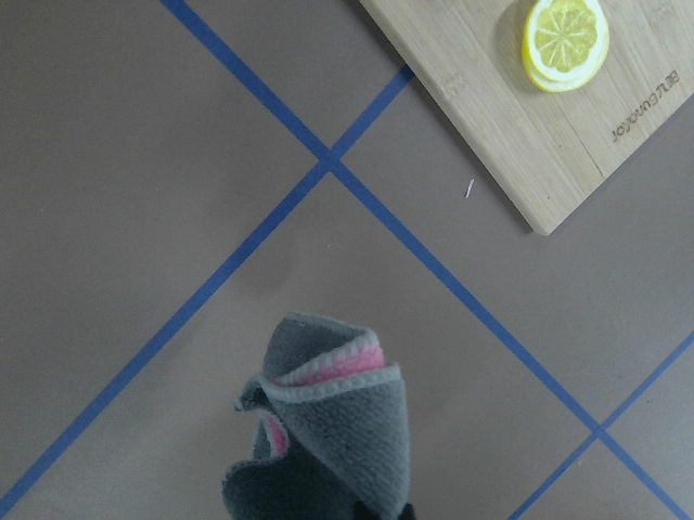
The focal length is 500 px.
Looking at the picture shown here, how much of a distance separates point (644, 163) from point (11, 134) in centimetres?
48.0

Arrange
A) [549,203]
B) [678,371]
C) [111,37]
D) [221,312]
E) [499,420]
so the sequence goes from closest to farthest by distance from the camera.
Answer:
1. [111,37]
2. [221,312]
3. [549,203]
4. [499,420]
5. [678,371]

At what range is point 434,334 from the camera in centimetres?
42.6

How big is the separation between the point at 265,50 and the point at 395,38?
0.281 ft

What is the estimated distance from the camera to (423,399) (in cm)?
44.1

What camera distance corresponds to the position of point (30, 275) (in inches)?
12.66

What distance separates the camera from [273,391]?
0.585 feet

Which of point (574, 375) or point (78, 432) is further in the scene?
point (574, 375)

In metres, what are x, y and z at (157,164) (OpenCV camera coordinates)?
(-0.123, -0.064, 0.326)

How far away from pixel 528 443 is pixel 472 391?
96mm

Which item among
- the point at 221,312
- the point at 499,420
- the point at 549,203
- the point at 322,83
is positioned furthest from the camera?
the point at 499,420

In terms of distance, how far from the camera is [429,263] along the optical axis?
0.404m

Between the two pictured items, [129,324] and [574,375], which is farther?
[574,375]

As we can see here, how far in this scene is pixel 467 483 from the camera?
0.483 m

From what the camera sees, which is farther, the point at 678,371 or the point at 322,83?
the point at 678,371

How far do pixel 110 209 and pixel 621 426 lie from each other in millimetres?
523

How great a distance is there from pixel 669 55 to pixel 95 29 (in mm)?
420

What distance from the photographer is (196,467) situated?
392 millimetres

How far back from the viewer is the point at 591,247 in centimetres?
44.8

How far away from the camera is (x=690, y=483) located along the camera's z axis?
0.587 m

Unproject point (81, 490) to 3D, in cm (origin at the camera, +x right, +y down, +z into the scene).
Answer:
(-19.5, 16.7, 36.8)

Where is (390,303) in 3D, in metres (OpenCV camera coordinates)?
(0.035, 0.033, 0.406)

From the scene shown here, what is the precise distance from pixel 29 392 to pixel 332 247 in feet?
0.754
